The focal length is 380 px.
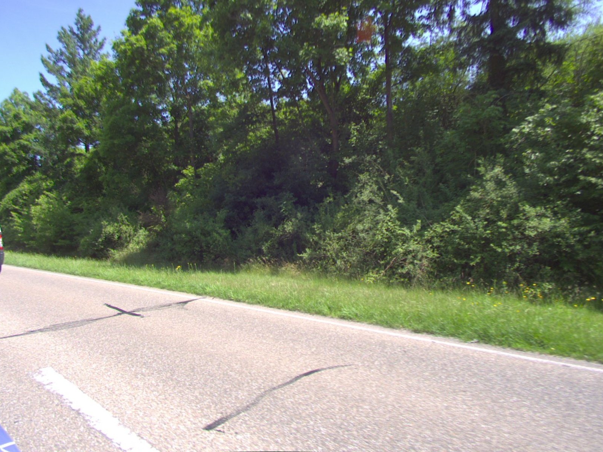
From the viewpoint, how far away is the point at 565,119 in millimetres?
8868

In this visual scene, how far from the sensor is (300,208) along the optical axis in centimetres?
1456

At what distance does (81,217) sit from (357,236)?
804 inches

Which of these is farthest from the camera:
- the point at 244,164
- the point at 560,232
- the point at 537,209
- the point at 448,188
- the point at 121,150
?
the point at 121,150

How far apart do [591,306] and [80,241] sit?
22.1m

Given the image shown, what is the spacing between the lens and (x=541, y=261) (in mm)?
8381

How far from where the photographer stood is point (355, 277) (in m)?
10.5

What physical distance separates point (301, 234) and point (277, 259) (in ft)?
4.39

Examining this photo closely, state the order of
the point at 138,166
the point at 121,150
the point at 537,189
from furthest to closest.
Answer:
1. the point at 138,166
2. the point at 121,150
3. the point at 537,189

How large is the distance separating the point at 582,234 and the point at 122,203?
954 inches

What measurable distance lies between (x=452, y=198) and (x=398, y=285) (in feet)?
13.1

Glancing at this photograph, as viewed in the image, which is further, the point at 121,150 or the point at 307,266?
the point at 121,150

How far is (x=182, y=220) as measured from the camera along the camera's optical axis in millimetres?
16367

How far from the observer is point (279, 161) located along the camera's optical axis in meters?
16.4

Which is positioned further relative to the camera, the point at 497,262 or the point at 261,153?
the point at 261,153

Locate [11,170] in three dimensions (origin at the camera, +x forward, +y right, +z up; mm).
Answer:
(36095, -29387, 5496)

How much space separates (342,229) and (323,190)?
3.92m

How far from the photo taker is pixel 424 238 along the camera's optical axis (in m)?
9.81

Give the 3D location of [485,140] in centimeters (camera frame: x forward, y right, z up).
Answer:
(1158, 544, 246)

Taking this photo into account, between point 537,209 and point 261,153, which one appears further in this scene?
point 261,153

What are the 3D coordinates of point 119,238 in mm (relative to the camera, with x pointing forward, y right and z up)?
(20578, -10315, -686)

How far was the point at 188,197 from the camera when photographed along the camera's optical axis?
19.3m

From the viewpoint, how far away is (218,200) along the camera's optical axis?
16523 millimetres
